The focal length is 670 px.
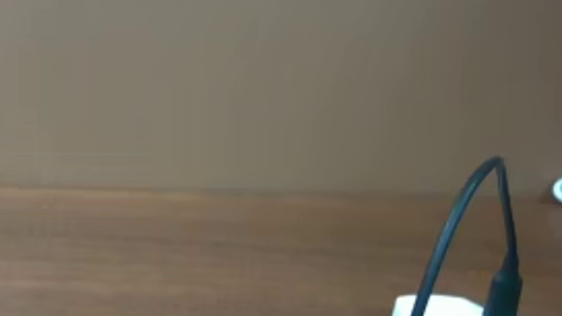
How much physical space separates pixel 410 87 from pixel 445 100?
1.33 inches

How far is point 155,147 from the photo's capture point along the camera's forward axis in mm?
623

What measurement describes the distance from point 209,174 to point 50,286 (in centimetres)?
21.7

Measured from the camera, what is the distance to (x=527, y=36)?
62.1cm

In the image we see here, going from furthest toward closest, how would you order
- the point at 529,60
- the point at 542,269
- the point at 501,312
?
the point at 529,60, the point at 542,269, the point at 501,312

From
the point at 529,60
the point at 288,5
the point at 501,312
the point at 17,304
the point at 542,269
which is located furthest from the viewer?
the point at 529,60

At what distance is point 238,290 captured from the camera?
0.477 meters

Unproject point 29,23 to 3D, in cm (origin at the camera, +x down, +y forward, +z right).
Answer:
(-11.9, 56.7, -22.0)

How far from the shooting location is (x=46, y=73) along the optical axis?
58.5 cm

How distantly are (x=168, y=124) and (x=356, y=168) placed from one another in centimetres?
18.0

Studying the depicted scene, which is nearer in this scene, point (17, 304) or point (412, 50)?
point (17, 304)

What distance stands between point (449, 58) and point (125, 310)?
35.8 centimetres

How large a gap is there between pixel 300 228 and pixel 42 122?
0.839 feet

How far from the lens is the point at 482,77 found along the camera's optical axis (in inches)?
24.87

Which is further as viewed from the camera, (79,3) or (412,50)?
(412,50)

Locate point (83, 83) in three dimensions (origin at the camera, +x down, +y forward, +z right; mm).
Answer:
(-68, 593, -179)

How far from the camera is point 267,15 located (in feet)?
1.933

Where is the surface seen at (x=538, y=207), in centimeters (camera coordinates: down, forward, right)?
(4.7, 65.7, 22.5)

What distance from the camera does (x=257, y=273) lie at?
502 mm

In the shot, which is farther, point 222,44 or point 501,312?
point 222,44

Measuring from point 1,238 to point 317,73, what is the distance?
308 mm

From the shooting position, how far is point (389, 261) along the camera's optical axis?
53.6 centimetres

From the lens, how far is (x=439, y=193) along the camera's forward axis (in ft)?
2.194
